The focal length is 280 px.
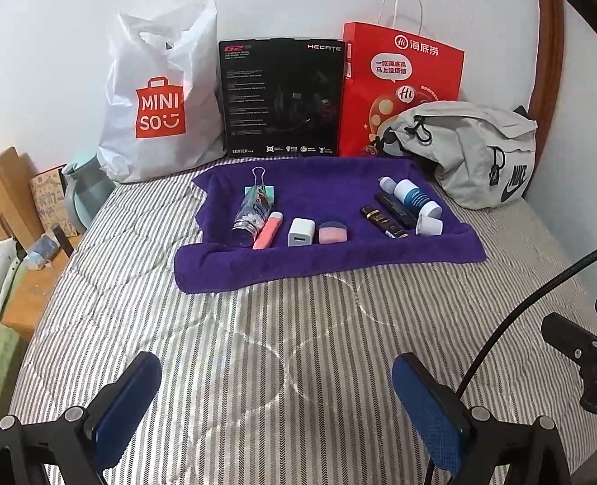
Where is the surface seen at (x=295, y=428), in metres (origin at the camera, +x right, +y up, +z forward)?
(0.000, -0.146, 0.184)

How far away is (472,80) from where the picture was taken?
1.609ft

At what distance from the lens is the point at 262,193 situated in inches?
14.21

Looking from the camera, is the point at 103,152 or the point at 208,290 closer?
the point at 208,290

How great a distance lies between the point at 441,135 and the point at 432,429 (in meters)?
0.447

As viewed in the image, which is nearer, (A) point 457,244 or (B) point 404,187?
(A) point 457,244

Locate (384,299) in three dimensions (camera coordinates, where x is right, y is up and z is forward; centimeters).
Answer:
(9.4, -5.9, 28.5)

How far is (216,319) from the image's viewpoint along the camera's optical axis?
0.851 ft

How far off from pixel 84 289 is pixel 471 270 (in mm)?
513

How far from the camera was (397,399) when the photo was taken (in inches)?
7.95

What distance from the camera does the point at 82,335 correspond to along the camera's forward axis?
229 mm

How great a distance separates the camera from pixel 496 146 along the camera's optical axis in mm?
356

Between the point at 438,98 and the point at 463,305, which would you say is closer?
the point at 463,305

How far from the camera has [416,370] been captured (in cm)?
8.9

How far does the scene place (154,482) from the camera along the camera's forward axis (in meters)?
0.135

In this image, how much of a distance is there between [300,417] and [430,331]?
0.158 metres

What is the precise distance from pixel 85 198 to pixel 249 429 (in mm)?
528
